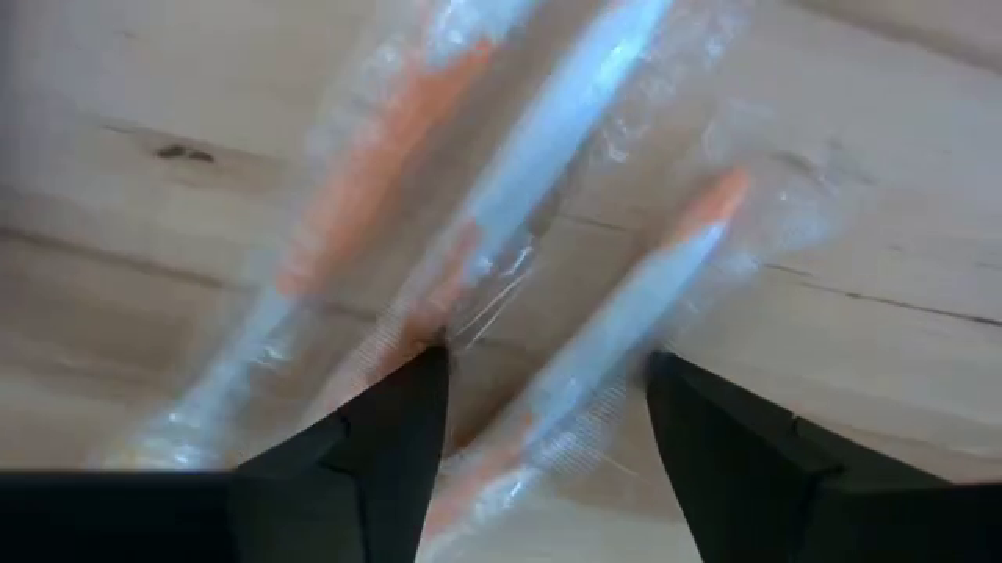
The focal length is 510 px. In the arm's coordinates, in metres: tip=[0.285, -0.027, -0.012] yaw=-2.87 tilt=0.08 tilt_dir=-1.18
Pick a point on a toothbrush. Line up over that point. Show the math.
Toothbrush: at (575, 96)
Going straight down, the gripper lands at: (550, 368)
Error right in the image ≈ 0.003 m
Error up in the image ≈ 0.055 m
Image right, in the arm's axes = (cos(yaw), sin(yaw)) = (cos(-2.87), sin(-2.87)) = (-0.963, -0.268)
Image up, in the arm's axes = (-sin(yaw), cos(yaw)) = (0.268, -0.963)
Move = error right × image right + error up × image up = 0.003 × (-0.963, -0.268) + 0.055 × (0.268, -0.963) = (0.012, -0.054) m
Target = tip + move = (0.285, -0.027) + (0.012, -0.054) = (0.297, -0.081) m
Length of the move = √(0.012² + (-0.054)²) = 0.055 m
Lined up already (within 0.02 m)? 0.055 ≥ 0.02, so no
